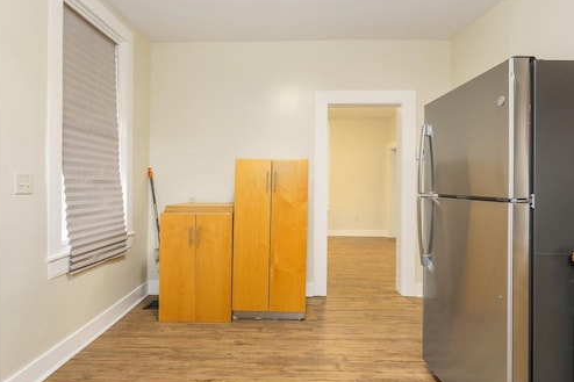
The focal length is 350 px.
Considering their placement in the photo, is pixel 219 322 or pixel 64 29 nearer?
pixel 64 29

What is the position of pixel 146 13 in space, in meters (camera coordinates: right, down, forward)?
(-1.24, -1.58, 3.11)

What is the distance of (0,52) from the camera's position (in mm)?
1787

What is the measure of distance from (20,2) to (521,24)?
3.37 metres

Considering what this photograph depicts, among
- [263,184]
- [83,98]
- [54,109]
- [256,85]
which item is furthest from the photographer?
[256,85]

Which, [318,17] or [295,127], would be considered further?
[295,127]

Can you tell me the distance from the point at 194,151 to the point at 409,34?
2523 millimetres

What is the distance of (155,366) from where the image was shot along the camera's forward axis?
7.50 feet

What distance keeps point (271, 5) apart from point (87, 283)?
2.65 meters

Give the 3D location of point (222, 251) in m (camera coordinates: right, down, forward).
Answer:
(-0.57, 0.53, 3.09)

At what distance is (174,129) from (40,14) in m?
1.77

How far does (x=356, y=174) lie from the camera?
846cm

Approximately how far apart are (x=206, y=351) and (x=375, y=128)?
700cm

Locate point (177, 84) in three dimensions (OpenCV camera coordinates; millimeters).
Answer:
(-1184, -1151, 3783)

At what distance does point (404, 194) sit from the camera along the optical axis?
375 cm

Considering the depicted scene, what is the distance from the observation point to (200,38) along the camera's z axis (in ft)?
12.1

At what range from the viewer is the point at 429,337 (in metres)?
2.23

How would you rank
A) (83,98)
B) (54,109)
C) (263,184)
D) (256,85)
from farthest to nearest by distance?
(256,85), (263,184), (83,98), (54,109)

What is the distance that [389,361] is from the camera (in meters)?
2.43

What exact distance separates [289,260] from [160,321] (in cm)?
123

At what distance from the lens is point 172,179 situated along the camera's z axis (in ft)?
12.4

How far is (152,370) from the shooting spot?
2.23 m

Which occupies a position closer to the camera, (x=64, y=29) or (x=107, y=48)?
(x=64, y=29)
